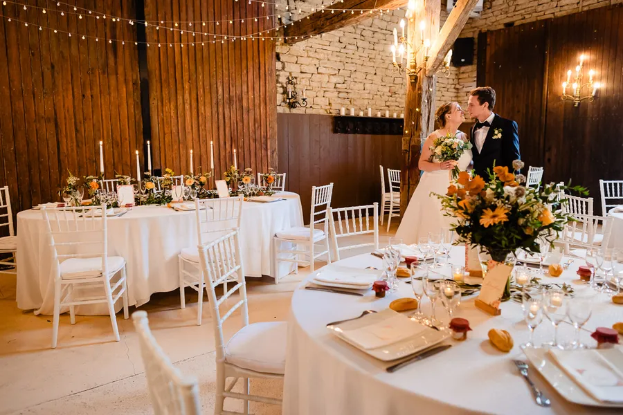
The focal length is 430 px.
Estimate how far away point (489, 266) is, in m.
1.618
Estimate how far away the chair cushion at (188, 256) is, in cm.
358.0
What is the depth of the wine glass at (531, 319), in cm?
125.4
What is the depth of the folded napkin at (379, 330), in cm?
131.3
